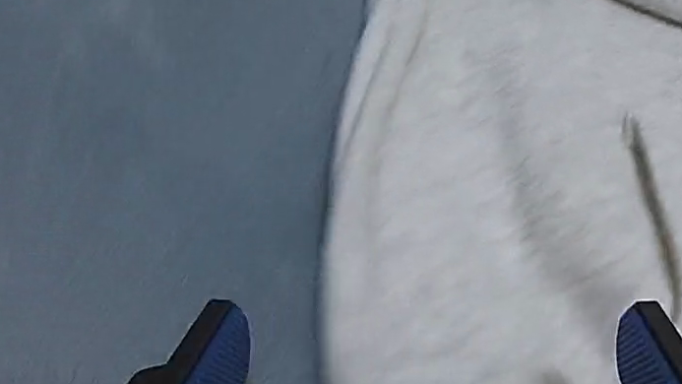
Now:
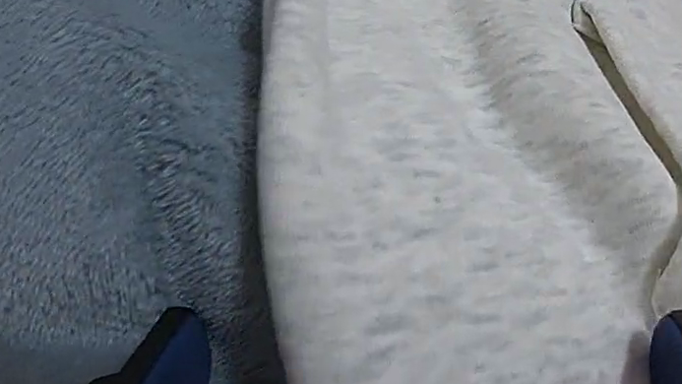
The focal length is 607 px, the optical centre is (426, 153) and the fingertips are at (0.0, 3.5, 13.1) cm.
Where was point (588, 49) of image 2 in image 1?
[631, 165]
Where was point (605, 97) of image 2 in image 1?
[624, 222]
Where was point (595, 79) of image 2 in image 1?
[618, 205]
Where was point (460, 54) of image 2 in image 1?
[500, 196]
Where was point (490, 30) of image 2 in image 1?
[526, 172]
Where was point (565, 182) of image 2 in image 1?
[574, 305]
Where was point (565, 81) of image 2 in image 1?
[581, 218]
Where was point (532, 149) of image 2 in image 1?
[551, 278]
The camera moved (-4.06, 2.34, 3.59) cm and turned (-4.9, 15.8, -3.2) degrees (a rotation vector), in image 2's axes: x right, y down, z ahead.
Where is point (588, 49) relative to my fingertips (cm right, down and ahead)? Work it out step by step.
In image 1: (631, 165)
Lens distortion: small
Without the rotation = (631, 165) rotated by (4.9, -15.8, 3.2) degrees = (457, 120)
Parallax in x = 457 − 588 = -131 px
Pixels from centre = 457 − 426 = 31 px
Depth = (focal length × move right − pixels from centre × move ahead) / parallax = (607 × (-4.06) − 31 × 3.59) / (-131) = (-2464.42 − 111.29) / (-131) = -2575.71 / (-131) = 19.7 cm
Right of the camera ≈ 5.4 cm
Down from the camera ≈ -3.5 cm
From the fingertips = (right, down, depth) − fingertips = (5.4, -3.5, 19.7) − (0.0, 3.5, 13.1) = (5.4, -7.0, 6.6) cm
Between the fingers? no
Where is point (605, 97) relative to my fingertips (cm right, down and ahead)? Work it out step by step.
In image 1: (624, 222)
Lens distortion: small
Without the rotation = (624, 222) rotated by (4.9, -15.8, 3.2) degrees = (447, 173)
Parallax in x = 447 − 605 = -158 px
Pixels from centre = 447 − 426 = 21 px
Depth = (focal length × move right − pixels from centre × move ahead) / parallax = (607 × (-4.06) − 21 × 3.59) / (-158) = (-2464.42 − 75.39) / (-158) = -2539.81 / (-158) = 16.1 cm
Right of the camera ≈ 4.9 cm
Down from the camera ≈ -1.5 cm
From the fingertips = (right, down, depth) − fingertips = (4.9, -1.5, 16.1) − (0.0, 3.5, 13.1) = (4.9, -5.0, 3.0) cm
Between the fingers? no
